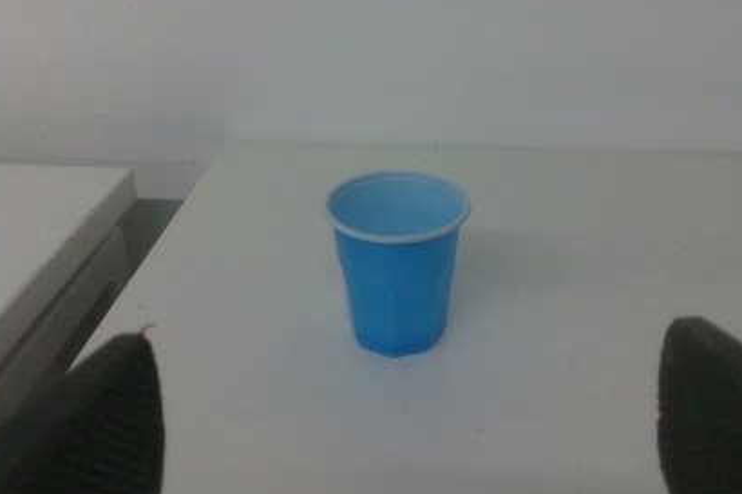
the cup offset from the jaw tips along pointing direction (mm): 231
